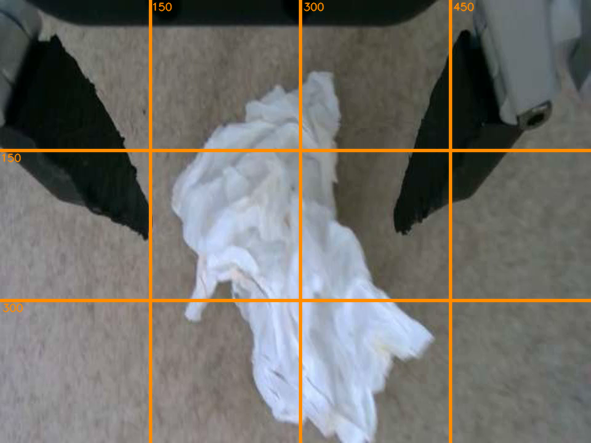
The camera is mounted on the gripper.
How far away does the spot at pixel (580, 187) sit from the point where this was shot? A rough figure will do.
111 mm
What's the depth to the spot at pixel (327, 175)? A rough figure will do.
129 mm
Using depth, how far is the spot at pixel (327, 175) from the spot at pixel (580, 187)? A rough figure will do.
96 mm
